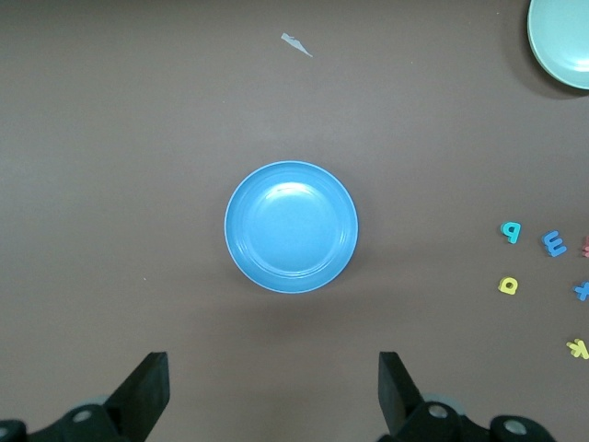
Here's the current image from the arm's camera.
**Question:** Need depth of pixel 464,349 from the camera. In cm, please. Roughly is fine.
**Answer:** I'd say 57 cm.

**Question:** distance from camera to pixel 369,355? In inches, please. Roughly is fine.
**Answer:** 23 in or so.

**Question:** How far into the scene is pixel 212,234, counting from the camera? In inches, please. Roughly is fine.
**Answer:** Its depth is about 22 in.

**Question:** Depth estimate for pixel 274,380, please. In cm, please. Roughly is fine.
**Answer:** That's 58 cm.

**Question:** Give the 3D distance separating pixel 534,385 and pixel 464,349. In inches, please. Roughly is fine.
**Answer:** roughly 5 in

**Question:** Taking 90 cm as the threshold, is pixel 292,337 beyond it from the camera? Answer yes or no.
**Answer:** No.

